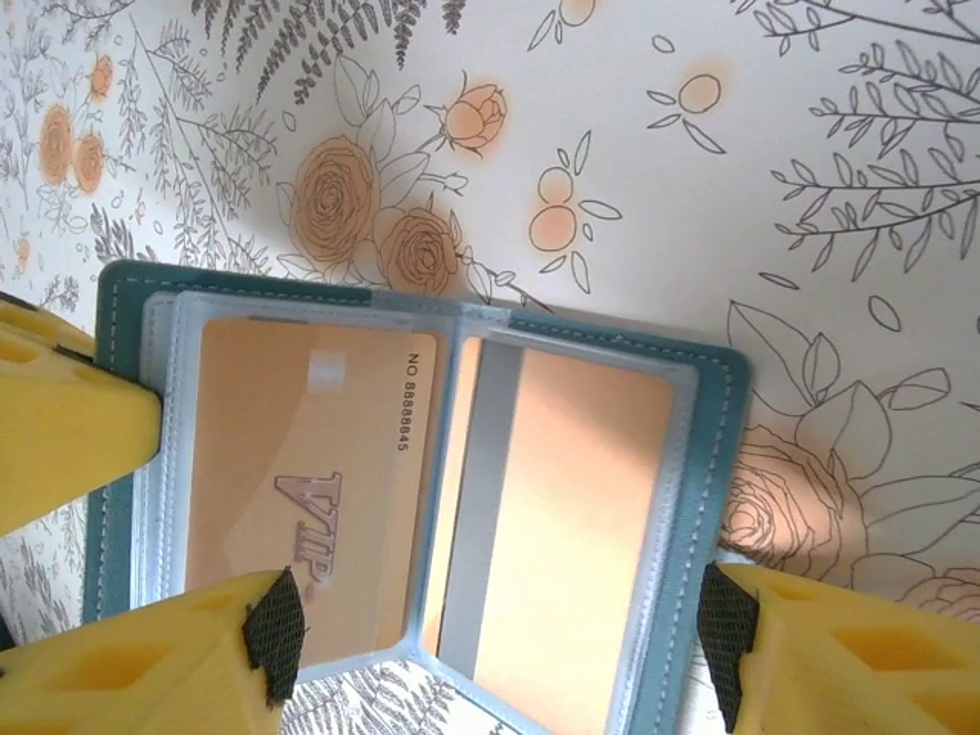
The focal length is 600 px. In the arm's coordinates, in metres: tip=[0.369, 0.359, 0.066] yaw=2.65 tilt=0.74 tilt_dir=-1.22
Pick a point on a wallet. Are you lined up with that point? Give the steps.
Wallet: pixel (484, 486)
Spot straight below the gripper: (620, 529)
Offset right in the picture ≈ -0.037 m
Offset up in the picture ≈ 0.006 m
Picture right, in the arm's axes = (cos(yaw), sin(yaw)) = (cos(2.65), sin(2.65)) = (-0.882, 0.472)
Picture up, in the arm's axes = (-sin(yaw), cos(yaw)) = (-0.472, -0.882)
Move = offset right × picture right + offset up × picture up = -0.037 × (-0.882, 0.472) + 0.006 × (-0.472, -0.882) = (0.030, -0.023) m
Goal = tip + move = (0.369, 0.359) + (0.030, -0.023) = (0.399, 0.336) m
Distance to move = √(0.030² + (-0.023)²) = 0.038 m
Lined up (within 0.02 m)? 0.038 ≥ 0.02, so no
